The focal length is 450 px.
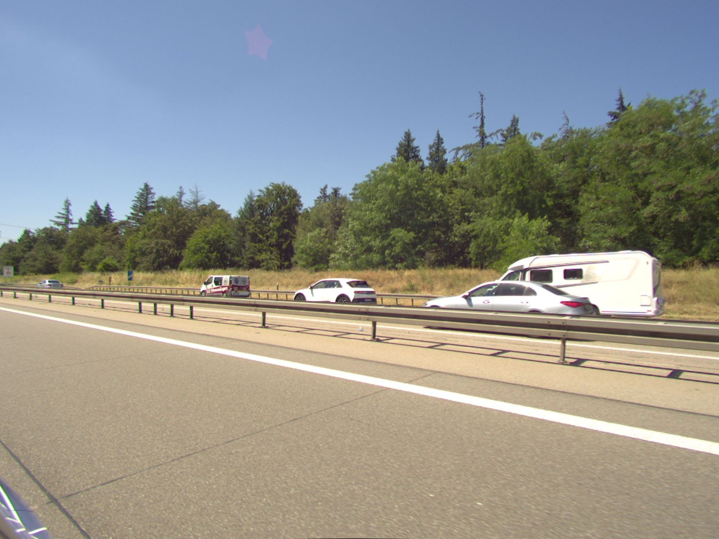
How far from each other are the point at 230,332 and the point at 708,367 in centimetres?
1000

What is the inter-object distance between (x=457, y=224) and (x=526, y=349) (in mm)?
36147

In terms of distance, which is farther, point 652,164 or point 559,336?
point 652,164

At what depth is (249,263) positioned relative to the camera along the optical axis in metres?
71.6

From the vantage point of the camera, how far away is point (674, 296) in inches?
371

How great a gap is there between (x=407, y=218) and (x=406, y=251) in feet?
13.8

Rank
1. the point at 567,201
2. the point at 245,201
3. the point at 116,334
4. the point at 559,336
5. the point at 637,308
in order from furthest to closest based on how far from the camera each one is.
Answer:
the point at 245,201 → the point at 567,201 → the point at 116,334 → the point at 637,308 → the point at 559,336

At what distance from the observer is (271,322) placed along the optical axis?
49.1ft

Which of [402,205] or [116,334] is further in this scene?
[402,205]

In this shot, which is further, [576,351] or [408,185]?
[408,185]

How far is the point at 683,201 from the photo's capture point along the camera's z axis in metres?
28.8

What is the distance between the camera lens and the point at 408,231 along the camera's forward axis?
45.8 meters

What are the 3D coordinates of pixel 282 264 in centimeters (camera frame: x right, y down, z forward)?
(-1272, -74, 7415)

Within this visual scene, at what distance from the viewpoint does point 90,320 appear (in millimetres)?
15154

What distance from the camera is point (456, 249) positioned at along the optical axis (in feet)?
154

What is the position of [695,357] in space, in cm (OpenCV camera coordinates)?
(630, 160, 845)

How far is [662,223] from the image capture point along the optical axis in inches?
1423

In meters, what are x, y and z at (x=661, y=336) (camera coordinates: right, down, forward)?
(4.13, 0.89, 6.16)

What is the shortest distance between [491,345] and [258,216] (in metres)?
70.2

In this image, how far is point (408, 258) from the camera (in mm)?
42636

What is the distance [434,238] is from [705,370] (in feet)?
135

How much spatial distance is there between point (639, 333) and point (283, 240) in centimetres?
7173

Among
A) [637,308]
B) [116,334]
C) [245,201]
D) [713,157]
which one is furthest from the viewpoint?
[245,201]
